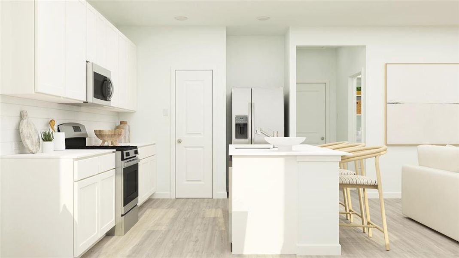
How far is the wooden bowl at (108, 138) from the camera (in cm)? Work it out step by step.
Endpoints: (94, 133), (123, 132)
True span ≈ 32.5 cm
Span in the image = √((123 − 94)² + (133 − 132)²) = 29 px
Focal length ≈ 330 px
Depth = focal length × true span / span in the image = 330 × 32.5 / 29 = 369.8 cm
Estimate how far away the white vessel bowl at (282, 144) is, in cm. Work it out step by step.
Endpoints: (264, 139), (305, 139)
True span ≈ 35.7 cm
Span in the image = 305 − 264 = 41 px
Depth = focal length × true span / span in the image = 330 × 35.7 / 41 = 287.3 cm
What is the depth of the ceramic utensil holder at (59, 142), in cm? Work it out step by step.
Endpoints: (58, 132), (59, 150)
True span ≈ 17.0 cm
Span in the image = √((59 − 58)² + (150 − 132)²) = 18 px
Depth = focal length × true span / span in the image = 330 × 17.0 / 18 = 311.7 cm
